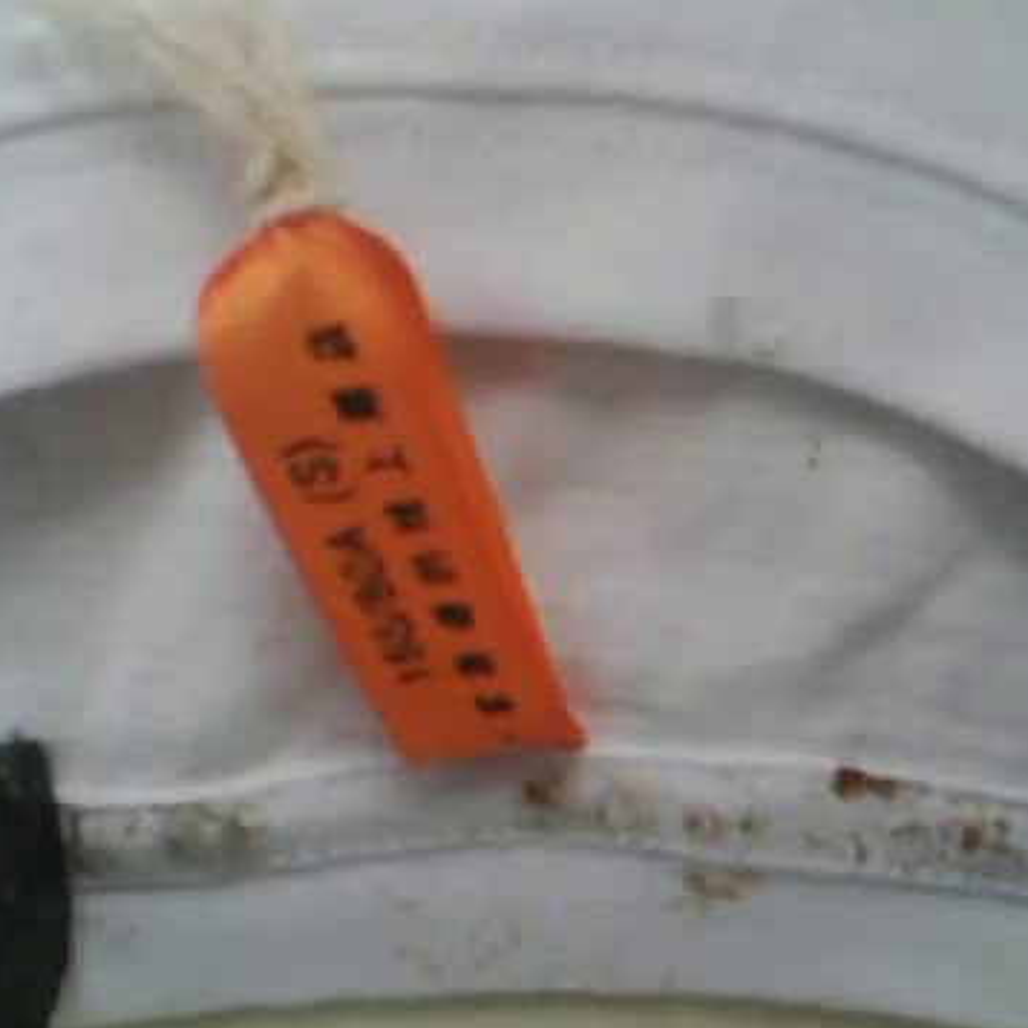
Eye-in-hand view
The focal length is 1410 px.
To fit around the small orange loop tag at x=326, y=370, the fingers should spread 1.4 centimeters.
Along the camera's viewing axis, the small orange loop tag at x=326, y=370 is 9.2 centimeters out.
